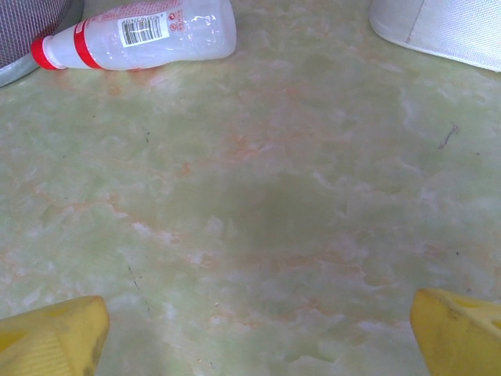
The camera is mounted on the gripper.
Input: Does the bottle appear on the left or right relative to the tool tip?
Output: left
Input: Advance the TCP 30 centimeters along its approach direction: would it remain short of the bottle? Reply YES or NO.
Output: NO.
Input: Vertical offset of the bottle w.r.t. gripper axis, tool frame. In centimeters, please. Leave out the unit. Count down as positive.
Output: -8.3
